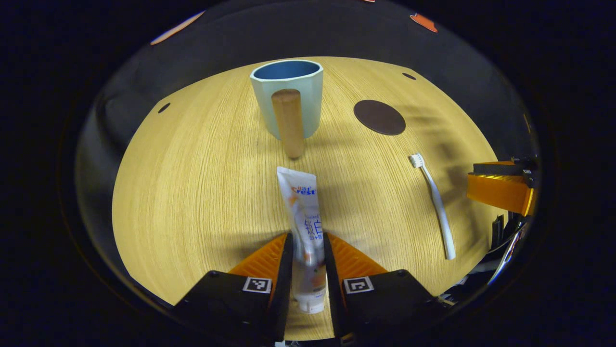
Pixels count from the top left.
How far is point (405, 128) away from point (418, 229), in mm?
182 mm
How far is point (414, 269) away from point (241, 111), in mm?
378 mm
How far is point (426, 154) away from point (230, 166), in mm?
289 mm
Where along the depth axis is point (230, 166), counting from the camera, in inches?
7.2 in
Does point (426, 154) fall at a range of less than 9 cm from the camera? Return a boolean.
false
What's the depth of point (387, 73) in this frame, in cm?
32.4 cm
